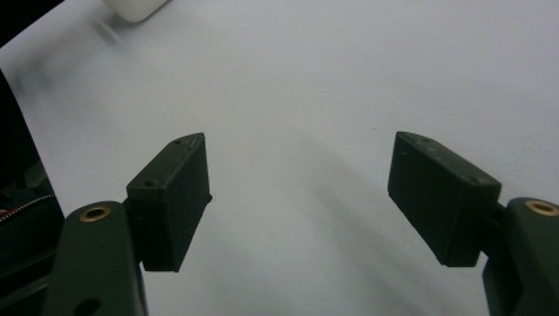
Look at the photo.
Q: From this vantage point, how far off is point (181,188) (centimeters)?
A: 8.1 centimetres
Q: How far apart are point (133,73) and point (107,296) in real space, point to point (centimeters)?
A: 28.7 centimetres
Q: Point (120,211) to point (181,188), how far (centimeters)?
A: 1.6 centimetres
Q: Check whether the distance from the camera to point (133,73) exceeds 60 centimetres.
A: No
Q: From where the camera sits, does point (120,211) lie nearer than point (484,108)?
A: Yes
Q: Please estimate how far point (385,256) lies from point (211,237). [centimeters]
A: 9.6 centimetres
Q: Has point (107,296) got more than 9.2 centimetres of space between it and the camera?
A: No
